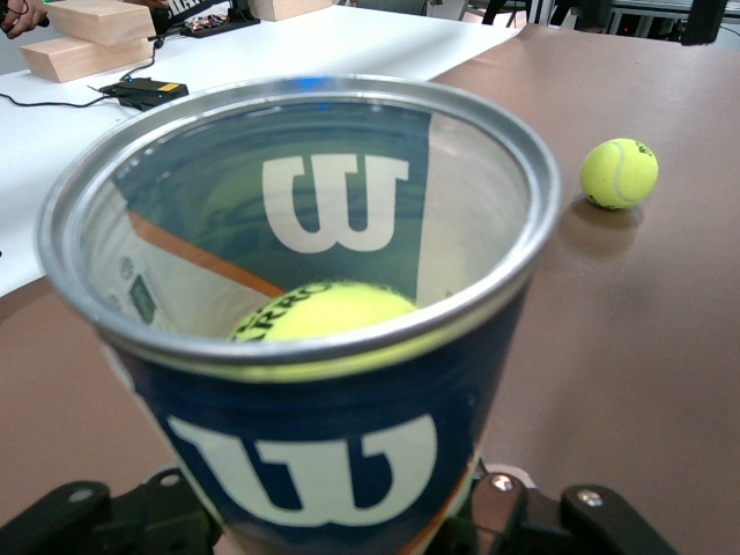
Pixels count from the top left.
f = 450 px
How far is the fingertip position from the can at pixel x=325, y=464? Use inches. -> 3.9
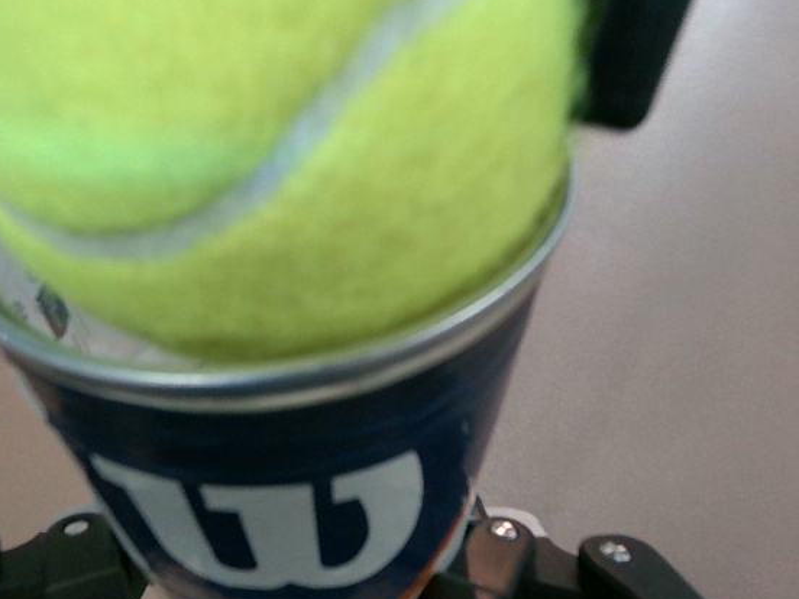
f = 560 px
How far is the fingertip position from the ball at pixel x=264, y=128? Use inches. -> 5.3
